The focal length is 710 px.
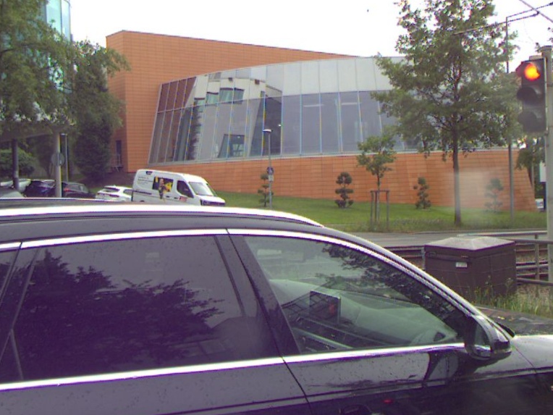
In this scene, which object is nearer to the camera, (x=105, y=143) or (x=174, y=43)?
(x=105, y=143)

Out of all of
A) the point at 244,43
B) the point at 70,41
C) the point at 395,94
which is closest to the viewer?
the point at 70,41

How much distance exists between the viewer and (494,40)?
124ft

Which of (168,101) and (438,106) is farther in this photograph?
(168,101)

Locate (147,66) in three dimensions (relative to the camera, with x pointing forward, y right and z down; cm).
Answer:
(6329, -1175, -1227)

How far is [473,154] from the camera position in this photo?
56577 mm

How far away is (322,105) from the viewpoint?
71.4 m

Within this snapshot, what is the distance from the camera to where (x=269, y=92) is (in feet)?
187

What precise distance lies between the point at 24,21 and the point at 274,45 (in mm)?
53619

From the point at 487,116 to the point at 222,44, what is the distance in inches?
1486

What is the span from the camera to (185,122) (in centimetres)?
5948

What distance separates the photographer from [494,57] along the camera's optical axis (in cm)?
3797

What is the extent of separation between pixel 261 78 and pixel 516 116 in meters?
48.6

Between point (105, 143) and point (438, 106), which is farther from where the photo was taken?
point (105, 143)

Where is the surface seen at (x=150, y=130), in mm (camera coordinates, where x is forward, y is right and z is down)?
(63361, -11505, -6733)

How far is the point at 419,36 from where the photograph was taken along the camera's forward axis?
1589 inches

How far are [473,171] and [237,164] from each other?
17.9m

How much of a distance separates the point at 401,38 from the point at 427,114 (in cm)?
408

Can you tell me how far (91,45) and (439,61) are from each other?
60.4 feet

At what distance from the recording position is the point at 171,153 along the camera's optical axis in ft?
198

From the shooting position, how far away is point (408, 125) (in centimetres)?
3707

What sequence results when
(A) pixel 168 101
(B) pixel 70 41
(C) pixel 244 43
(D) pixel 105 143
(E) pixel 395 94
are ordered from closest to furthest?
(B) pixel 70 41, (E) pixel 395 94, (D) pixel 105 143, (A) pixel 168 101, (C) pixel 244 43

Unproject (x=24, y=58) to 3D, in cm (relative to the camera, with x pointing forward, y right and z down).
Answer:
(2233, -825, -467)
